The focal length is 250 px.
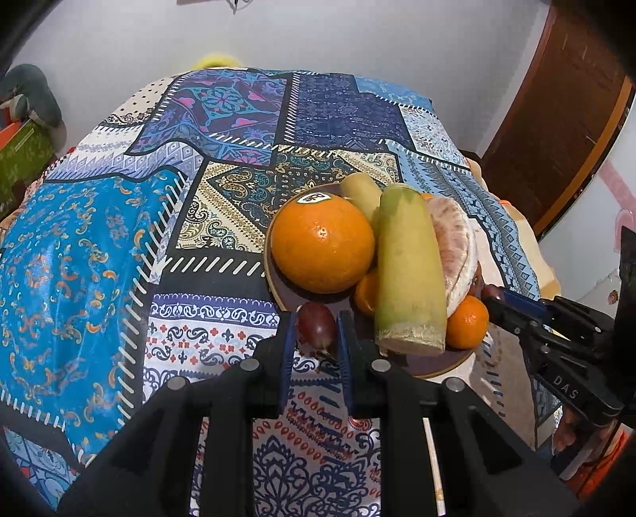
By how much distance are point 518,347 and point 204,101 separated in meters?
0.495

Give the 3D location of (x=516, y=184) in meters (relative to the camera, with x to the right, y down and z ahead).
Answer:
(1.563, -0.567, 1.396)

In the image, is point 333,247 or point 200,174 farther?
point 200,174

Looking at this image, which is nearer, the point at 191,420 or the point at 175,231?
the point at 191,420

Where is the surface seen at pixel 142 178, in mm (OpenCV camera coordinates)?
(-181, -80, 193)

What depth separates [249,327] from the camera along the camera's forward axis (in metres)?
0.147

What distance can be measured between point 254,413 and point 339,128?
35.4 centimetres

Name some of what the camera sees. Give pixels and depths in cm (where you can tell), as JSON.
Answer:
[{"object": "brown round plate", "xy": [433, 368], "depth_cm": 13.0}, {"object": "patchwork tablecloth", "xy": [99, 255]}, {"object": "wooden door", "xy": [557, 119]}, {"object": "small mandarin", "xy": [467, 322], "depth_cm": 13.2}, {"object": "red grape", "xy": [316, 324], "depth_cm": 12.3}, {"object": "peeled pomelo segment", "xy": [455, 247], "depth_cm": 13.8}]

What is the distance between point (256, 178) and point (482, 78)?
1.913m

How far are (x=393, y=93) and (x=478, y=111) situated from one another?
1.663 m

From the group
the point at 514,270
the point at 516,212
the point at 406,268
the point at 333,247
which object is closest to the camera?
the point at 406,268

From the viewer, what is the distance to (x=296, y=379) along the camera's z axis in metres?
0.137

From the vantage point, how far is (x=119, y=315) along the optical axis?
0.120m

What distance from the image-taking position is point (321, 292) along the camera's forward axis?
0.151 meters

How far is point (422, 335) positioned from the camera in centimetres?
9.2

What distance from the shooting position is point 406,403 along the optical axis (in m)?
0.060

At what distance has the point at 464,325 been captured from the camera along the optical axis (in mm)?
132

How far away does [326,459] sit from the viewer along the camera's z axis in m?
0.108
